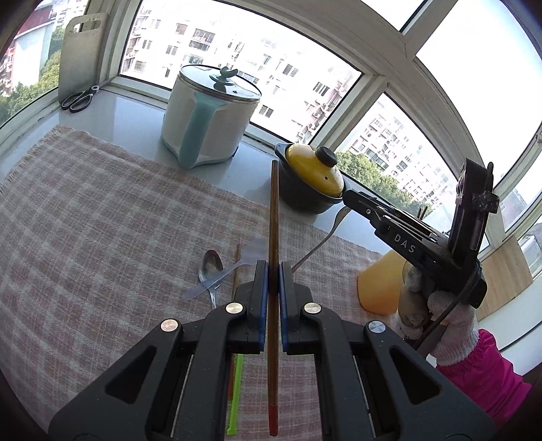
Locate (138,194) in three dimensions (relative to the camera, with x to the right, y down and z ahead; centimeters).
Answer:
(-20.1, -3.0, 26.8)

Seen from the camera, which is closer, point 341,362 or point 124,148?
point 341,362

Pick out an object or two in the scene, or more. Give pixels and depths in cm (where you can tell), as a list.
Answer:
- spoon [211, 268]: 25.8 cm
- wooden chopstick [273, 217]
- plaid cloth [102, 210]: 22.2 cm

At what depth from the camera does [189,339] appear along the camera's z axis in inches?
2.50

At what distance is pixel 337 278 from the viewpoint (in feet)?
1.22

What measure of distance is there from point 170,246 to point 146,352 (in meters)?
0.22

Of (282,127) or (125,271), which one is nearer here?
(125,271)

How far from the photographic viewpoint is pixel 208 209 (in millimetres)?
324

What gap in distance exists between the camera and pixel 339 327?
0.07m

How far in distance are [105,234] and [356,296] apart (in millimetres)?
437

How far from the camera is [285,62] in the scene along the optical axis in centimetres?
41.0

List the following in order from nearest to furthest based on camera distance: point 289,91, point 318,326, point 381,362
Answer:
1. point 381,362
2. point 318,326
3. point 289,91

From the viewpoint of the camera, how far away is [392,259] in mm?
324

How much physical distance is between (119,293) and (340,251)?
15.89 inches

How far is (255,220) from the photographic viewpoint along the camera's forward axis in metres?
0.36

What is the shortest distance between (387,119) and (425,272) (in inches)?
20.45

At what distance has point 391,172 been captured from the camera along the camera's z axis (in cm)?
61.6

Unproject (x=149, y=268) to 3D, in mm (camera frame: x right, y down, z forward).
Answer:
(-151, 68, 221)
